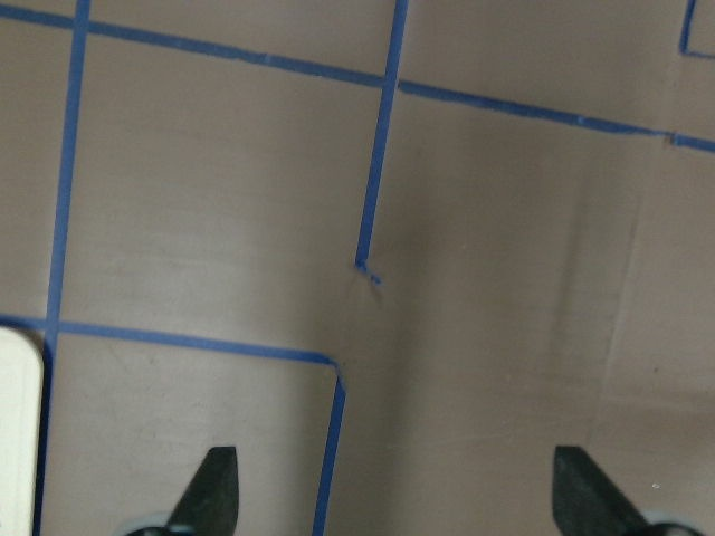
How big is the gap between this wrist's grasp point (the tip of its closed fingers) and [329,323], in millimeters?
283

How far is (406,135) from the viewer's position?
1.400 ft

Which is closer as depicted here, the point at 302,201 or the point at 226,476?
the point at 226,476

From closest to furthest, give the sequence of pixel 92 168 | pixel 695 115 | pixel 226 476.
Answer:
1. pixel 226 476
2. pixel 92 168
3. pixel 695 115

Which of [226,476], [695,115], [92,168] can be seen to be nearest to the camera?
[226,476]

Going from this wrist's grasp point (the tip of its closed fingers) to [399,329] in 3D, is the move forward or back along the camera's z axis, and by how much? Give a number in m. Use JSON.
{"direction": "forward", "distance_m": 0.287}

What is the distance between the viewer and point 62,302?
41.6 cm

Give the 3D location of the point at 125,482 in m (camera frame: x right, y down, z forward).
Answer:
(-0.200, 0.181, 0.441)

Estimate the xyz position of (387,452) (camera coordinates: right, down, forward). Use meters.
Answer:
(0.024, 0.162, 0.460)

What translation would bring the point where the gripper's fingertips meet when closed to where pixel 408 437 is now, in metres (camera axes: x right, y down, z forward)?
(0.030, 0.091, 0.300)

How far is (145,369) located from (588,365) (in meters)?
0.386

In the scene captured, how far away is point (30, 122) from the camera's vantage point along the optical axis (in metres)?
0.396

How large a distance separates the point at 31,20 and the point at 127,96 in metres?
0.086

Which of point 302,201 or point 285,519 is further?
point 285,519

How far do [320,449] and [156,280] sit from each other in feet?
0.656

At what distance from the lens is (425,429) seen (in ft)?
1.513

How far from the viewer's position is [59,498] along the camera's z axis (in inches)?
17.21

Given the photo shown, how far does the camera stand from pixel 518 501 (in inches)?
18.90

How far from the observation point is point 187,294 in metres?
0.425

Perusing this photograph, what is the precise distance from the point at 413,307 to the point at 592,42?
269 mm

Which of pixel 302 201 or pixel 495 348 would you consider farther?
pixel 495 348

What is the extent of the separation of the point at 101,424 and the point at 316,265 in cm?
22.4

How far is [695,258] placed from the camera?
468 mm

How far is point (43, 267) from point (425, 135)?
0.325 m

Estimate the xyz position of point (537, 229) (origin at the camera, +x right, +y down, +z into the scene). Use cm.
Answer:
(15.4, -3.5, 44.8)

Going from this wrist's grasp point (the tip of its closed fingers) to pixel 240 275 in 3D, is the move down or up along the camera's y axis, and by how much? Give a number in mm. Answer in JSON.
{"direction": "up", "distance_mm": 53}

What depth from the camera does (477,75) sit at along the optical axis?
42.7 cm
